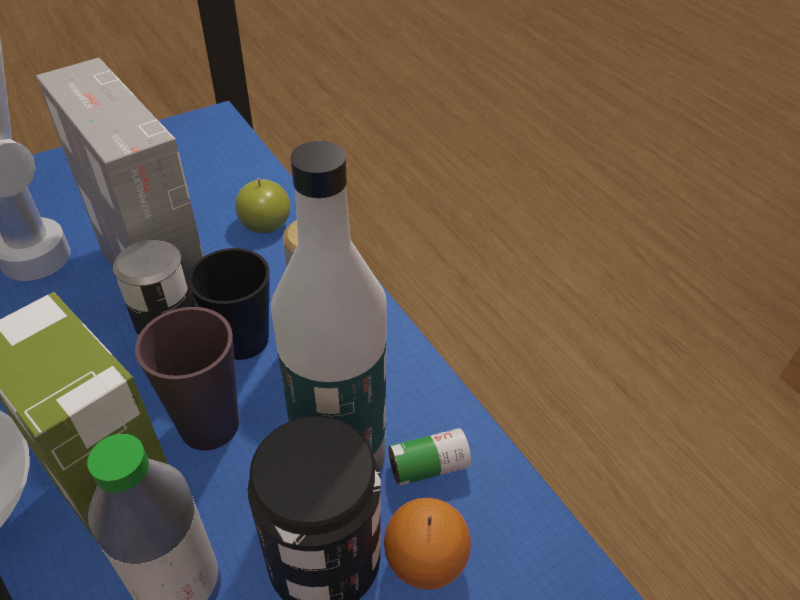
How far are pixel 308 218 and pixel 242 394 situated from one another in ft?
0.955

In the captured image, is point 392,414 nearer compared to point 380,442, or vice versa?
point 380,442

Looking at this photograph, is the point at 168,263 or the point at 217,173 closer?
the point at 168,263

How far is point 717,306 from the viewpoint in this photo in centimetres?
194.3

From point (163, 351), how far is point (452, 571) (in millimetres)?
281

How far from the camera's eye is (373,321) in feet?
1.489

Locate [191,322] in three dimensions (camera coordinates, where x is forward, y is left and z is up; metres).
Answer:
(0.572, 0.167, -0.018)

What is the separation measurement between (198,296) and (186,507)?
0.221 metres

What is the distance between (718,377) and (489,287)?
62.3cm

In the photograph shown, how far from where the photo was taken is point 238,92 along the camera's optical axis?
189.2 centimetres

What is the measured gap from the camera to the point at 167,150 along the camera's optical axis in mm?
562

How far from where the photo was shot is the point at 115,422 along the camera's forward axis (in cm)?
44.3

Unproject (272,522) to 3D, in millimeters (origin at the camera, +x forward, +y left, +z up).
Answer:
(429, 77, -134)

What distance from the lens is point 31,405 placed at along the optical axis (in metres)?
0.416

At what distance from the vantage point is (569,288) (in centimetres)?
198.0

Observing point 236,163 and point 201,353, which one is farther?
point 236,163

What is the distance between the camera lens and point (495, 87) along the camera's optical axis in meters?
2.729

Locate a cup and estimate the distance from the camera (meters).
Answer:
(234,283), 0.673 meters
